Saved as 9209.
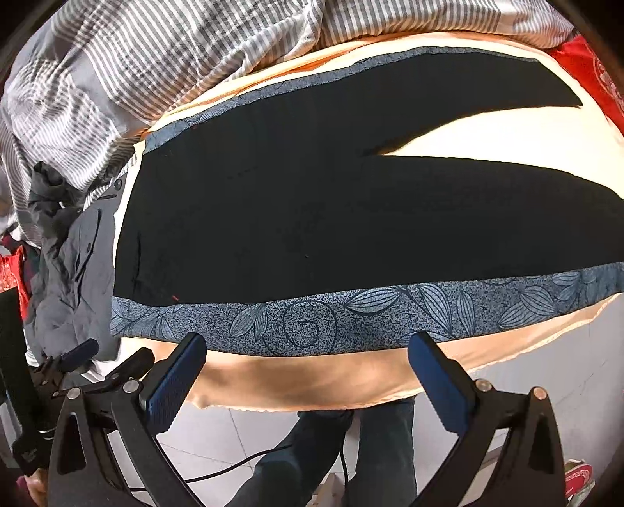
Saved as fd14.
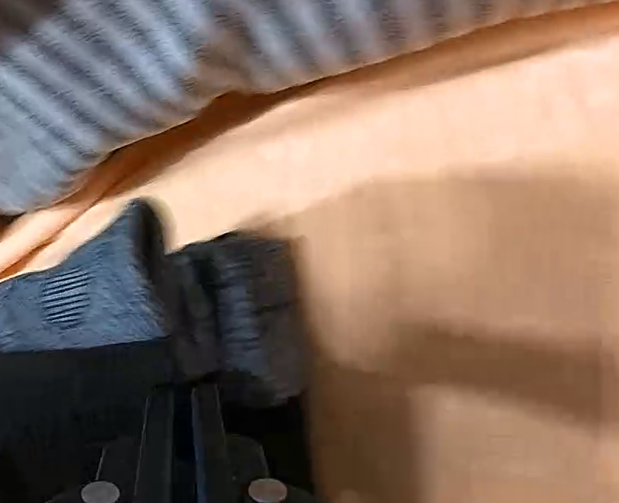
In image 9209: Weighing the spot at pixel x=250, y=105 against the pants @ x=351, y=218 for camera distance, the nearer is the pants @ x=351, y=218.
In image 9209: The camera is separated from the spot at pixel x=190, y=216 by 266 millimeters.
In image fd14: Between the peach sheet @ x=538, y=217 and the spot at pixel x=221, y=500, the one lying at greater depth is the peach sheet @ x=538, y=217.
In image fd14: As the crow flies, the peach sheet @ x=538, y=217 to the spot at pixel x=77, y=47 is 154 millimeters.
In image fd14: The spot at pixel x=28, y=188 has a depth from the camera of 195 millimeters.
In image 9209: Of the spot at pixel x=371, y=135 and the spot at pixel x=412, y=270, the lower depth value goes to the spot at pixel x=412, y=270.
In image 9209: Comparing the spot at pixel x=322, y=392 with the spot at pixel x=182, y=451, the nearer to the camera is the spot at pixel x=322, y=392.
